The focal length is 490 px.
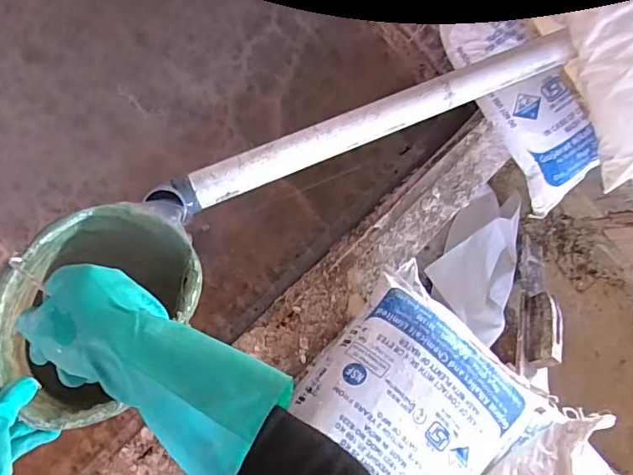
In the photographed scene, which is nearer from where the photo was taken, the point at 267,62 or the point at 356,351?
the point at 356,351

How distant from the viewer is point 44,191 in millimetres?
1276

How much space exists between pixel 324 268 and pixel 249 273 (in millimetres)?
284

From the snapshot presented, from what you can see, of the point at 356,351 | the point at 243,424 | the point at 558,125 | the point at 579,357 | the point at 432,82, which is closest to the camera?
the point at 243,424

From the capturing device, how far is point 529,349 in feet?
4.325

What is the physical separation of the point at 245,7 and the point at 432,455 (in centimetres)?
120.8

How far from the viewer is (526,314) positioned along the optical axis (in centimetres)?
140.2

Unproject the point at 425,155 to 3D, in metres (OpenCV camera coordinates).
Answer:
(0.313, -0.238, 1.452)

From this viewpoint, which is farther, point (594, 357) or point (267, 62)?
point (594, 357)

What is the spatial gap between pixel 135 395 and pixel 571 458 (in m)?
1.066

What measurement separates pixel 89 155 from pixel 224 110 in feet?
1.255

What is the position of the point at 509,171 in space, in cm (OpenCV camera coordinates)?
(62.4, -21.3, 164.0)

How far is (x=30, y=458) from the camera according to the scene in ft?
4.157

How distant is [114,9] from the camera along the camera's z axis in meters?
1.308

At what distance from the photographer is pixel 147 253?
0.663 m

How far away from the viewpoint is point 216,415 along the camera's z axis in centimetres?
31.2

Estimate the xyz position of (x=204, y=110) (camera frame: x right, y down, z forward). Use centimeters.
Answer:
(-31.4, -35.3, 136.6)

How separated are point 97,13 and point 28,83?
0.261 m

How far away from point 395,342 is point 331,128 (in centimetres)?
48.9

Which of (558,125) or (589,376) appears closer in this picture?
(558,125)

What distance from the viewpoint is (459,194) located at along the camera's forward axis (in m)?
1.260

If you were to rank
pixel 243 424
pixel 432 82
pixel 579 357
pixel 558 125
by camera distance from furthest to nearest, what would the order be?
pixel 579 357 → pixel 558 125 → pixel 432 82 → pixel 243 424

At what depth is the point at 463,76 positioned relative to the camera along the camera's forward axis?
2.902ft
